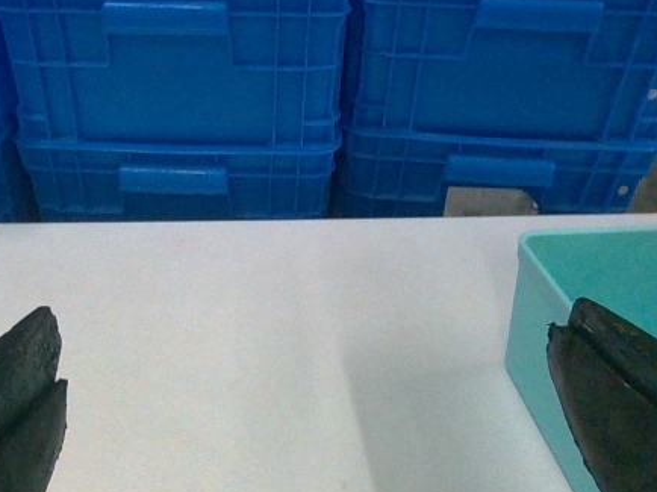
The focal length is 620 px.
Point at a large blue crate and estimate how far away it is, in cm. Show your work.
Pixel: (127, 55)
Endpoints: (3, 24), (343, 28)
Size in the image = √((343 - 3)² + (28 - 24)²) = 340 px
Real size ≈ 29.1 cm
Depth = focal length · real size / size in the image = 620 · 29.1 / 340 = 53.1 cm
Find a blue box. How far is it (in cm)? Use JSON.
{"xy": [483, 55], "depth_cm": 56.5}
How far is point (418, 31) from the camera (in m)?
0.56
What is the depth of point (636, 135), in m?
0.60
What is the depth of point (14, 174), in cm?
60.5
